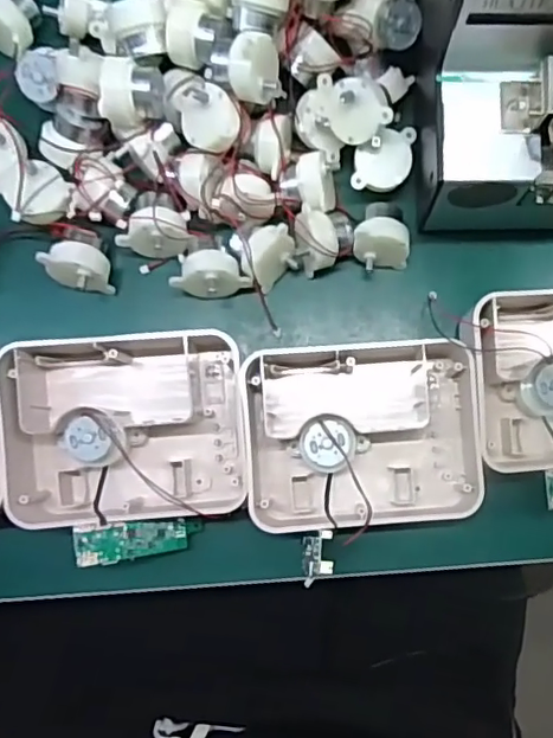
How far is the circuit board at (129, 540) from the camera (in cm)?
36.6
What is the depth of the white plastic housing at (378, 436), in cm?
37.3
